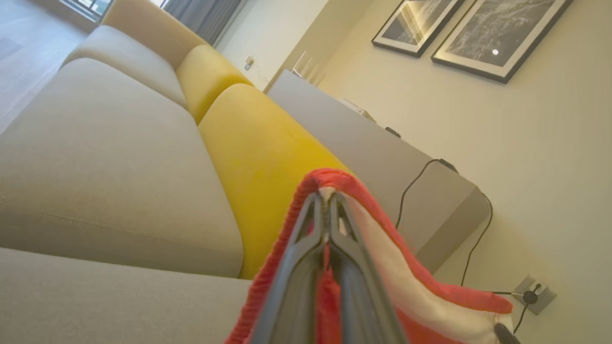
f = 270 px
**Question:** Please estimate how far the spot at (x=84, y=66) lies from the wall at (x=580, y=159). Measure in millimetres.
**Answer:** Taking depth into account, the spot at (x=84, y=66) and the wall at (x=580, y=159) are 1848 millimetres apart.

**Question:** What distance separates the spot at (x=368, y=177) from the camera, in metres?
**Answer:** The spot at (x=368, y=177) is at a depth of 1.043 metres.

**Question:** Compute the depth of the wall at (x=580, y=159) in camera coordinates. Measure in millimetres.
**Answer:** The range from the camera to the wall at (x=580, y=159) is 807 millimetres.

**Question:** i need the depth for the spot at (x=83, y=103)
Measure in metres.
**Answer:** Along the camera's viewing axis, the spot at (x=83, y=103) is 0.827 metres out.

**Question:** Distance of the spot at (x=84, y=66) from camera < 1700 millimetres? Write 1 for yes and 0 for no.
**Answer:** 1

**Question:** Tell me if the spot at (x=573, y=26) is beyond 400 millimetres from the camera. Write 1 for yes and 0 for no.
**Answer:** 1

